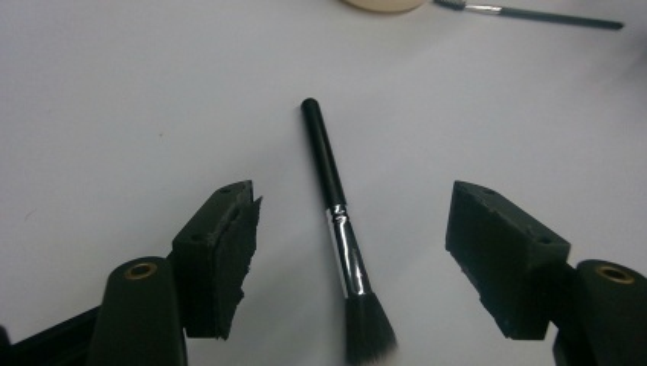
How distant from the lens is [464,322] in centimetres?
16.3

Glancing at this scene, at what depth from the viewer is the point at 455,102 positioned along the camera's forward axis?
0.225m

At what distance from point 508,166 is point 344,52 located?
0.442 ft

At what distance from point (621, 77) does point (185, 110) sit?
0.323 metres

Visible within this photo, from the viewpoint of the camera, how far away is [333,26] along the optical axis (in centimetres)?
24.7

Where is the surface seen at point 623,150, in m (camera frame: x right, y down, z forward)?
(0.204, -0.022, 0.222)

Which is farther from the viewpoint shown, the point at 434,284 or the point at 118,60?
the point at 118,60

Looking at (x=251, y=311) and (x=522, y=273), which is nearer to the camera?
(x=522, y=273)

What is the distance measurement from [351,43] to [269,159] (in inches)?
4.47

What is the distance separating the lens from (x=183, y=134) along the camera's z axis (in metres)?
0.195

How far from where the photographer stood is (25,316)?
0.478ft

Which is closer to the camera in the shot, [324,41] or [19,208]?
[19,208]

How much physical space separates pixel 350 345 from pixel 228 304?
0.305 ft

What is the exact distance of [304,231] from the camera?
17.6 centimetres

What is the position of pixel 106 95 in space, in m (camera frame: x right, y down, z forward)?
(-0.133, -0.054, 0.202)

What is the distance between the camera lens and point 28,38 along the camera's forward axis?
0.216 m

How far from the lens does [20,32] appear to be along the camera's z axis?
0.219m

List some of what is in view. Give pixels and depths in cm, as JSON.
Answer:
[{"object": "wide brush", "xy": [341, 229], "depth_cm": 17.3}]
